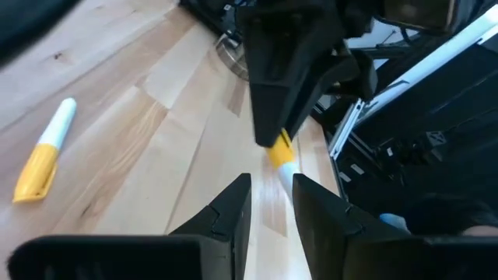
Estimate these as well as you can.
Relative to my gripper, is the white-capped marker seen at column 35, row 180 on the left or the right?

left

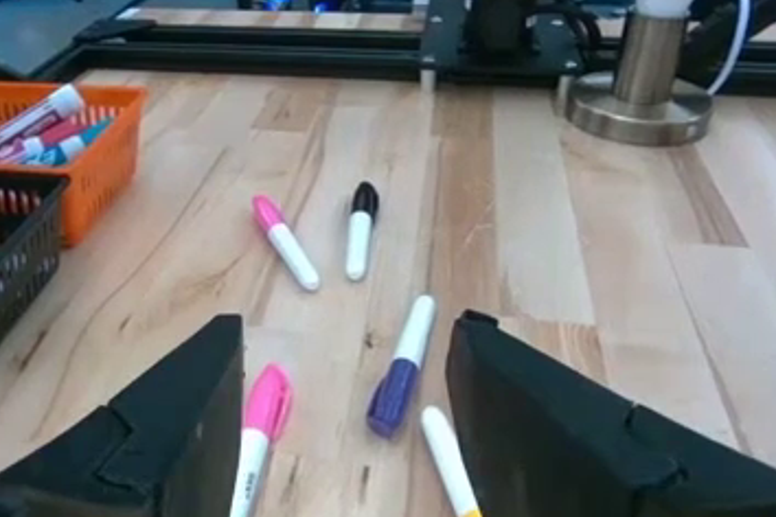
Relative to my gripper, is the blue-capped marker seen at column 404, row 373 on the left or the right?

right

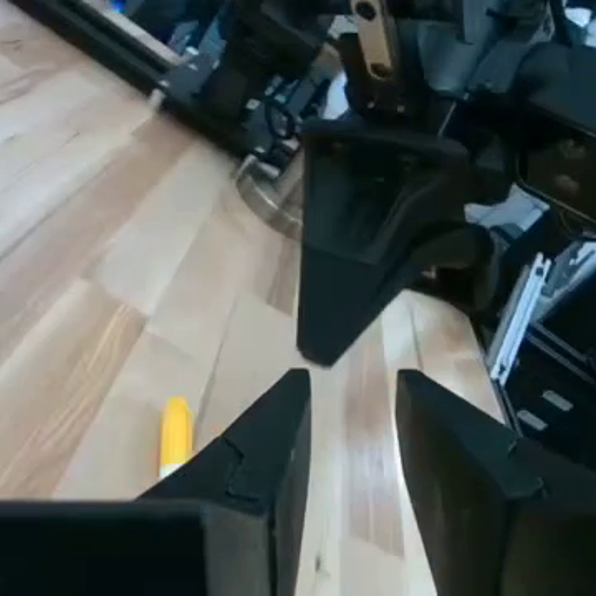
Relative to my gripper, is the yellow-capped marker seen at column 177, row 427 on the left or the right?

left

